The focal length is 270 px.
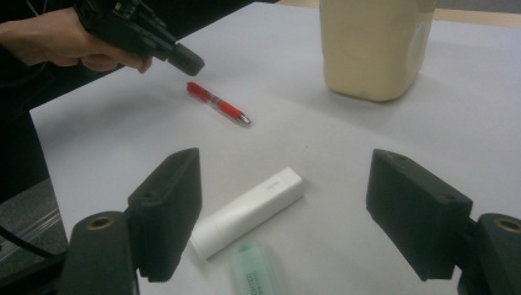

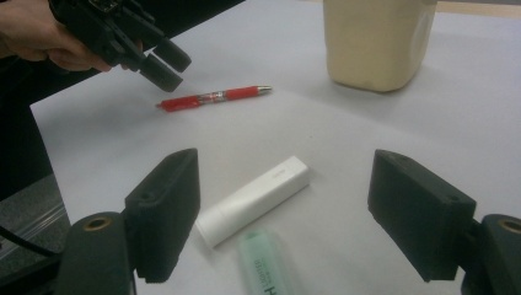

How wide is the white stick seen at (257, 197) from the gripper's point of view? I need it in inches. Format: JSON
{"result_in": 1.0}
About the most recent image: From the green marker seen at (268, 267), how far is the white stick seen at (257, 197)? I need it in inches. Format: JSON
{"result_in": 1.9}
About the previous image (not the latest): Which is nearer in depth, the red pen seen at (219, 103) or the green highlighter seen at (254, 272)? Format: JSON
{"result": "green highlighter"}
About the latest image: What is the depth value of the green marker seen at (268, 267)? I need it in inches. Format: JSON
{"result_in": 6.1}
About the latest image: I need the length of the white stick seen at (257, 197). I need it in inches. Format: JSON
{"result_in": 3.5}
